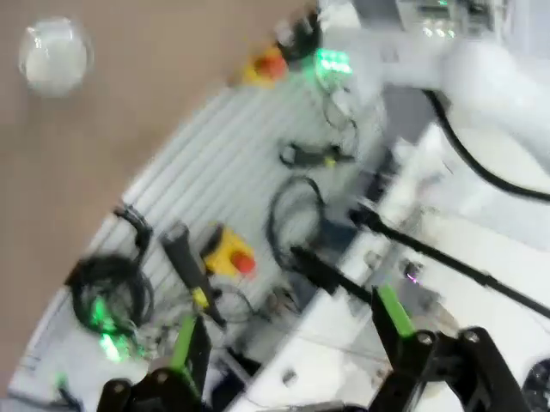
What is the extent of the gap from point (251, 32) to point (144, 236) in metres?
0.358

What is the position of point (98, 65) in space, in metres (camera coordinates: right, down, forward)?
(-0.191, -0.164, 0.257)

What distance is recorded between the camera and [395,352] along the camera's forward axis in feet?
0.326

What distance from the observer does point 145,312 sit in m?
0.527

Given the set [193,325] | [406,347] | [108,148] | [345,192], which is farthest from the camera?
[345,192]

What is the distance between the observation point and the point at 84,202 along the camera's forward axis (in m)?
0.305

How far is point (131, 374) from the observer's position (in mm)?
526

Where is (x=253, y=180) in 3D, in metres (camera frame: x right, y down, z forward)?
(-0.053, -0.082, 0.608)

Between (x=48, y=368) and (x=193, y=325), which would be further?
(x=48, y=368)

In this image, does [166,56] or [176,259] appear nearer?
[166,56]

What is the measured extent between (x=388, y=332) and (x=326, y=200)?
2.211 ft

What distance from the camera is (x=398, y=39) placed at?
48.7 centimetres

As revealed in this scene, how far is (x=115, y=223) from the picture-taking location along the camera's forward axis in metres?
0.451

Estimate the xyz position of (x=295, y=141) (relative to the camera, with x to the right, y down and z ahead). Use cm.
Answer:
(3.0, -17.1, 63.8)

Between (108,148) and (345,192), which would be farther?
(345,192)

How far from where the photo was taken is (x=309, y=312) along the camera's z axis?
2.501ft

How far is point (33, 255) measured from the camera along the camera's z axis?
0.277 meters

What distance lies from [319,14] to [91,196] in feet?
1.686

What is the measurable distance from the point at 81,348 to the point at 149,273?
0.646ft

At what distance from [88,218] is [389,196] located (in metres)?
0.740

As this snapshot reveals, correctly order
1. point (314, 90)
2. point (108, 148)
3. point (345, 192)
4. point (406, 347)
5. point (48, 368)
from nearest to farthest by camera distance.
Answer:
1. point (406, 347)
2. point (108, 148)
3. point (48, 368)
4. point (314, 90)
5. point (345, 192)

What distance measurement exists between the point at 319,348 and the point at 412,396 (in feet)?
2.810

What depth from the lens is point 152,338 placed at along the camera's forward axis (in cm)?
55.7
